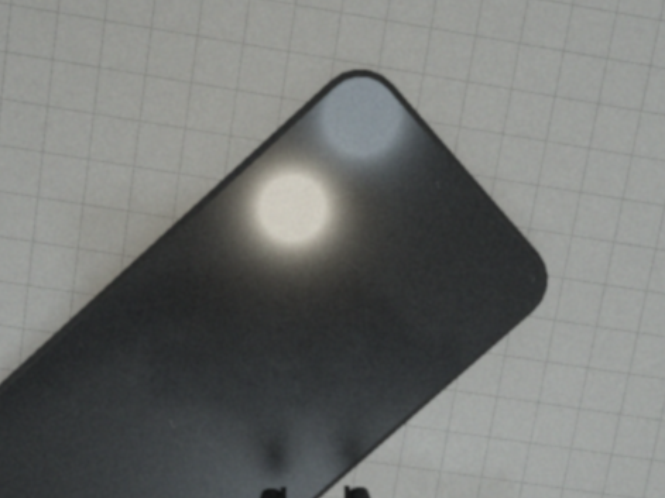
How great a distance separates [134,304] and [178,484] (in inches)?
1.68

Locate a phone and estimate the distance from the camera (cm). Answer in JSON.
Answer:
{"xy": [239, 357], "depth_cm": 14.3}

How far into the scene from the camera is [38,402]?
14.2 cm

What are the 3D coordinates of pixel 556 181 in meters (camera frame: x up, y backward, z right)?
(0.016, -0.151, 0.052)

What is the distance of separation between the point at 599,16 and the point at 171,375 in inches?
4.97

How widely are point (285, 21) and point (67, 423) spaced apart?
0.10 metres

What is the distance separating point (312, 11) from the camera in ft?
0.47

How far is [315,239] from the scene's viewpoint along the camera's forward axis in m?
0.14

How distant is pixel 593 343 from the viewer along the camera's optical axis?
155 mm

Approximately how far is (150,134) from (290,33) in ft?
0.13

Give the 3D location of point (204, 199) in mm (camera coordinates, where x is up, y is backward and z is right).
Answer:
(11, -140, -28)

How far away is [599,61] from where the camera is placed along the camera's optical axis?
148 millimetres

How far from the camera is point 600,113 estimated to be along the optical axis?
0.15 m

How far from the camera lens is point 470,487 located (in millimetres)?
158

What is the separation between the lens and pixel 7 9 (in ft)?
0.46
